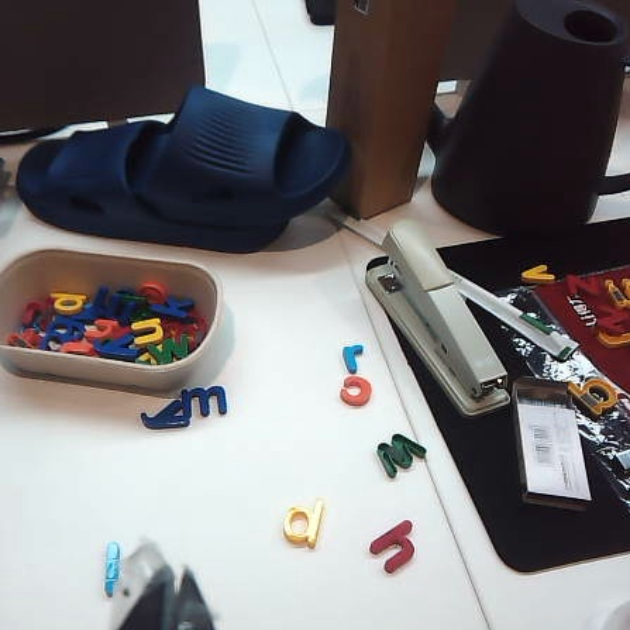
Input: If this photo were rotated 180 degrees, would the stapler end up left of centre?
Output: Yes
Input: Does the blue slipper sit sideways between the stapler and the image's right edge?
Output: No
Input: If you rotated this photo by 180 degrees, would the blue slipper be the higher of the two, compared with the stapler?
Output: No
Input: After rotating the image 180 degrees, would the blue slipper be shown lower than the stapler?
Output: Yes
